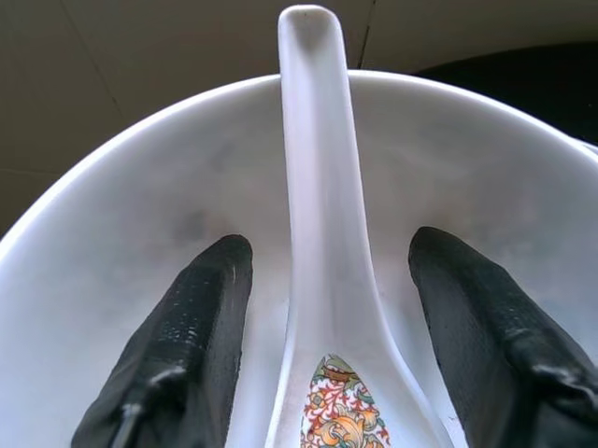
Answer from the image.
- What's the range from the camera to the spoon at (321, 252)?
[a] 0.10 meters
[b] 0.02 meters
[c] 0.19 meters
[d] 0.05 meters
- [a]
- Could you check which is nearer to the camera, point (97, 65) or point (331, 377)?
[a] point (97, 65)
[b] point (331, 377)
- [b]
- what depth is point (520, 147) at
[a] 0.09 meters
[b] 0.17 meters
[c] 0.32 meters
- [a]
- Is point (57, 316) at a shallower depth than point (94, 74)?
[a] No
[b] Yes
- [b]
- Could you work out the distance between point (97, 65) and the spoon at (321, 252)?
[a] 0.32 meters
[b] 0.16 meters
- [a]
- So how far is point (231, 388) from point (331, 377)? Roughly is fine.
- 0.03 meters.
